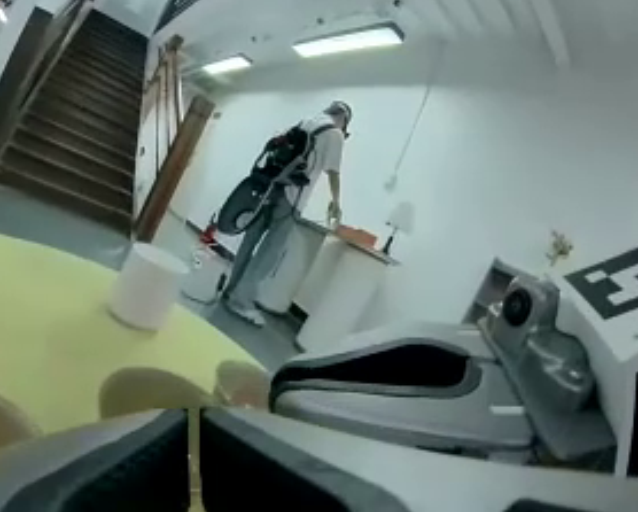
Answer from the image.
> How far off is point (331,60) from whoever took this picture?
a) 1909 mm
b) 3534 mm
b)
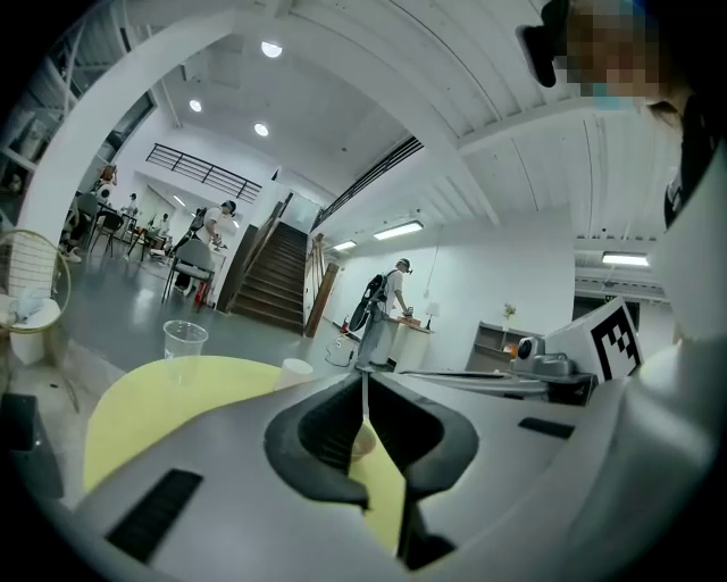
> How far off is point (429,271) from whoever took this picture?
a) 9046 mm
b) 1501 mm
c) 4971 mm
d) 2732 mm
d)
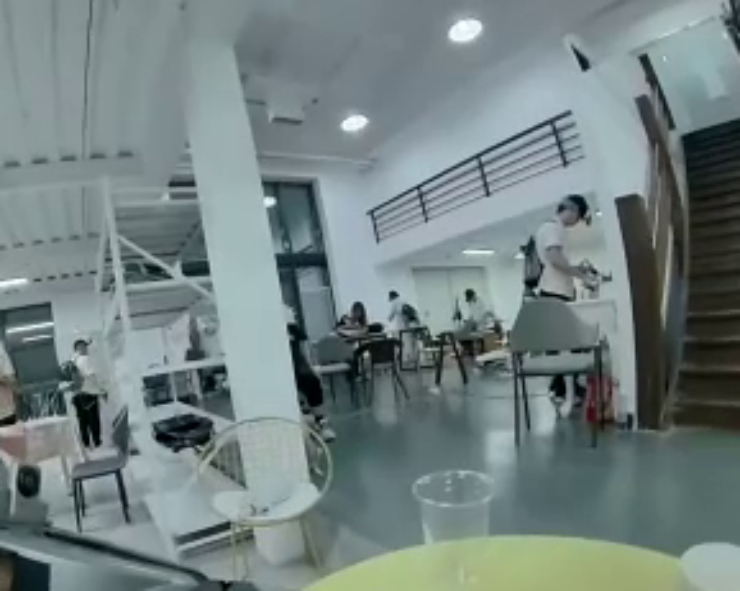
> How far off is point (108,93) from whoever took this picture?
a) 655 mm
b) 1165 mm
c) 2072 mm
c)
